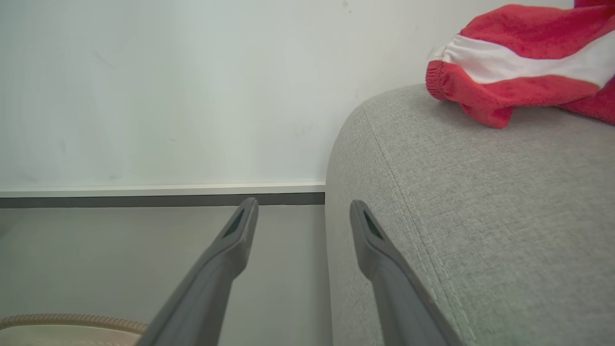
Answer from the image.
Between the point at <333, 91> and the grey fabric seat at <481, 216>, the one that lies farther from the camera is the point at <333, 91>.
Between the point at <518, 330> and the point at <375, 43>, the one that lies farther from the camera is the point at <375, 43>.
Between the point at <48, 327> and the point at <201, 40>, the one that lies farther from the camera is the point at <201, 40>.
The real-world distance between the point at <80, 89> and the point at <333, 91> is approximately 498 mm.
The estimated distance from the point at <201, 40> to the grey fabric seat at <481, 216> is 471 mm.
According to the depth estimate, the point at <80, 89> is 445 mm from the camera.
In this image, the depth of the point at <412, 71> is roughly 424 mm.
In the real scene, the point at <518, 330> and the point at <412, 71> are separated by 445 mm, point to point.
